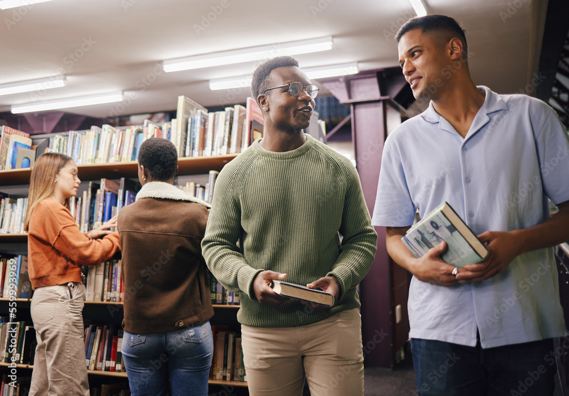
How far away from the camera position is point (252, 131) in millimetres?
2990

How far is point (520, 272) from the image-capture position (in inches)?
43.8

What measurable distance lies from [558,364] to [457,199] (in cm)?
256

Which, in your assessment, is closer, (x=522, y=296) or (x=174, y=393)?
(x=522, y=296)

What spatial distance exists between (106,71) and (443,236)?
5.37 meters

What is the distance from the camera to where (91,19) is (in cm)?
413

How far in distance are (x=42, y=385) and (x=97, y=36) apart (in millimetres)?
3460

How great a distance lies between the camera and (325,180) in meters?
1.46

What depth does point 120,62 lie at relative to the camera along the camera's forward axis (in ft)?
16.9

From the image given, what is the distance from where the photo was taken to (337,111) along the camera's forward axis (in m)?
10.4

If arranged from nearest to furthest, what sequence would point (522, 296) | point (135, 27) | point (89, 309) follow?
point (522, 296) → point (89, 309) → point (135, 27)

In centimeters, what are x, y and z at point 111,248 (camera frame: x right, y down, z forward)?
(-116, 34, 283)

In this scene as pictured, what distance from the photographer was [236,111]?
10.0ft

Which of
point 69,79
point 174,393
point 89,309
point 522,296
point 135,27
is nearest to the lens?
point 522,296

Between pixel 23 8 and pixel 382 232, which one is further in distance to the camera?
pixel 382 232

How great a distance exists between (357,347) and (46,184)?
2.38 m

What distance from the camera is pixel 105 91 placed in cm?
611

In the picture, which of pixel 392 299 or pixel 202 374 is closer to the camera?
pixel 202 374

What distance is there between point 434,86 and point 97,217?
274 centimetres

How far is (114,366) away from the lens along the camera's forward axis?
9.86 feet

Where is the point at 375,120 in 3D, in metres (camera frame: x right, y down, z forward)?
(1.13, -0.97, 5.23)

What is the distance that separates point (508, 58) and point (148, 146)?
4.82 meters

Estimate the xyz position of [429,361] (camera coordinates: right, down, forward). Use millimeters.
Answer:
(396, 446, 1151)
